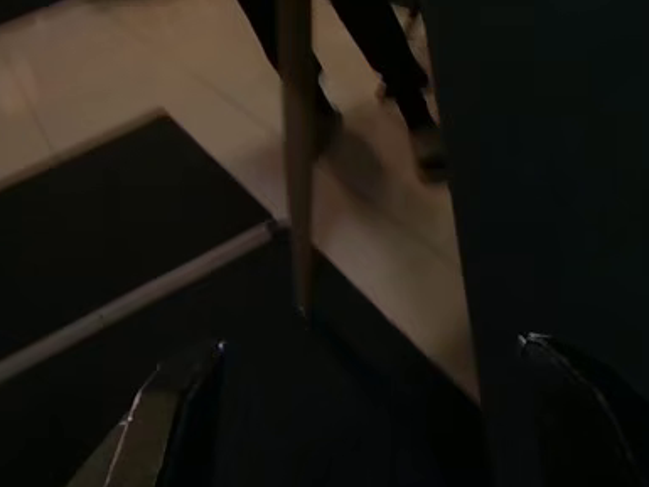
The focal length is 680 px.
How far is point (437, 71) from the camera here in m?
0.282

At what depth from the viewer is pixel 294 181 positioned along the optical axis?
3.476ft

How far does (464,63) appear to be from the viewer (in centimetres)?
28.0

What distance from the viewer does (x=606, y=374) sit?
8.9 centimetres

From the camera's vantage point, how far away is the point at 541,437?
0.332 feet

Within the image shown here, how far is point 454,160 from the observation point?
0.303 metres

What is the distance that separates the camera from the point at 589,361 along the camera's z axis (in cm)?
9.4

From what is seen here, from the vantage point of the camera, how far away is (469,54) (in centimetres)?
27.8
